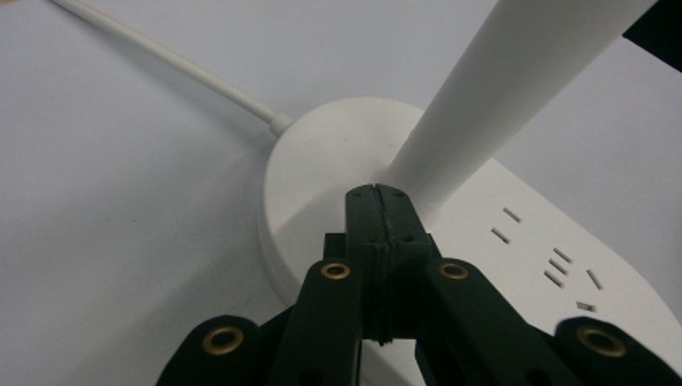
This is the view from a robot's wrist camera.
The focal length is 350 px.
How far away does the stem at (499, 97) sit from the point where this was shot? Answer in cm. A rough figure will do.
Approx. 7 cm
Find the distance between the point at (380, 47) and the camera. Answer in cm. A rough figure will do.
Approx. 22 cm
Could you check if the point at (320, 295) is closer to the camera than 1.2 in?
No
